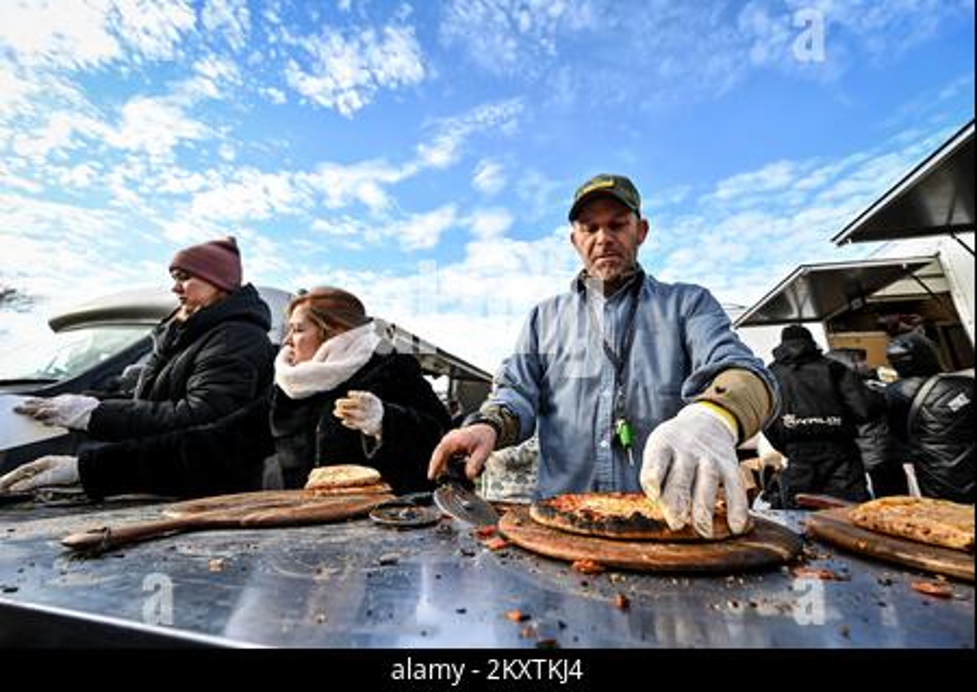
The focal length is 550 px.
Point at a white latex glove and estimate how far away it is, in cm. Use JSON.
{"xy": [695, 471], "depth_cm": 72.5}
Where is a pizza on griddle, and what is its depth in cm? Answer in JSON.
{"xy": [617, 517], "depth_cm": 74.0}
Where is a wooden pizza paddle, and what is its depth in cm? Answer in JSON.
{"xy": [235, 517], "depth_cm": 93.5}
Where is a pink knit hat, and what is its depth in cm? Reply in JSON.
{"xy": [211, 263], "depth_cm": 168.2}
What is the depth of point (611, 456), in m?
1.183
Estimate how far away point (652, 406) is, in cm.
118.8
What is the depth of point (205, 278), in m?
1.654
